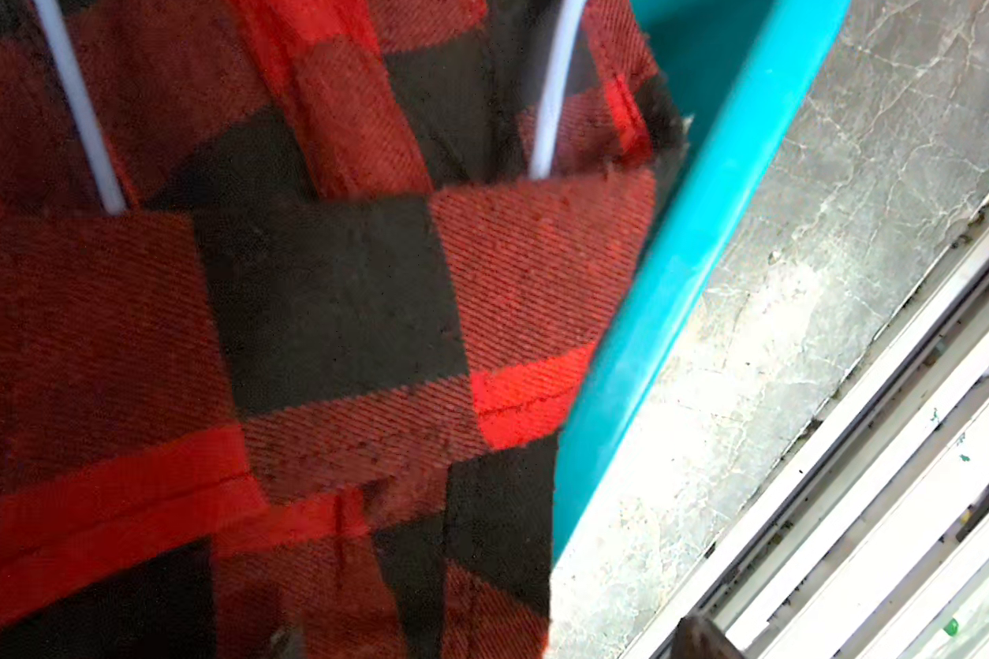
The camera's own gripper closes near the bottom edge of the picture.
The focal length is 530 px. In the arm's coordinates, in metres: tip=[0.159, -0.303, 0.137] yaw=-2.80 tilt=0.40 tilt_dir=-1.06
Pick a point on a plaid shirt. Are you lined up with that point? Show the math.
Plaid shirt: pixel (312, 303)
Spot straight below the gripper: (496, 601)
Offset right in the image ≈ -0.030 m
Offset up in the image ≈ 0.057 m
Image right, in the arm's axes = (cos(yaw), sin(yaw)) = (cos(-2.80), sin(-2.80)) = (-0.942, -0.335)
Image up, in the arm's axes = (-sin(yaw), cos(yaw)) = (0.335, -0.942)
Move = offset right * image right + offset up * image up = -0.030 * (-0.942, -0.335) + 0.057 * (0.335, -0.942) = (0.047, -0.044) m
Goal = tip + move = (0.159, -0.303) + (0.047, -0.044) = (0.206, -0.347) m
Length of the move = sqrt(0.047^2 + (-0.044)^2) = 0.064 m
Lined up (within 0.02 m)? 0.064 >= 0.02, so no
